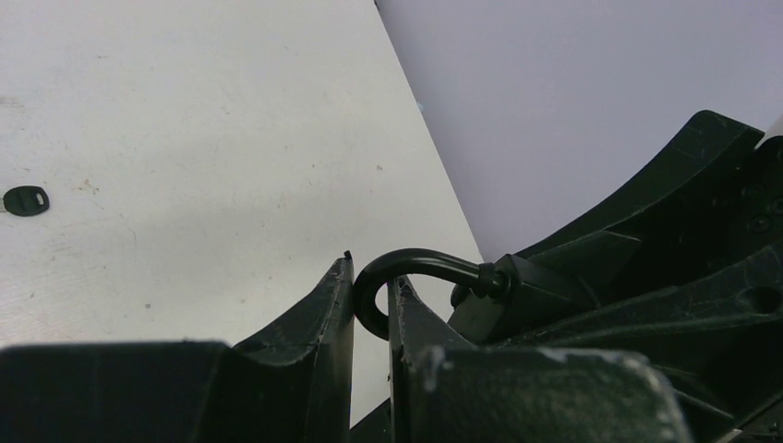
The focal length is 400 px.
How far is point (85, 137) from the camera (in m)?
0.39
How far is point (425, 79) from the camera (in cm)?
83.3
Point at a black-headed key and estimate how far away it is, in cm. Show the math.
Pixel: (25, 200)
Opposite edges: (26, 185), (26, 216)
Size in pixels = 216 − 185 = 31 px
Actual size ≈ 2.7 cm
Depth = focal length × actual size ÷ size in pixels = 400 × 2.7 ÷ 31 = 34.8 cm
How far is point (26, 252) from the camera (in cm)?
33.4
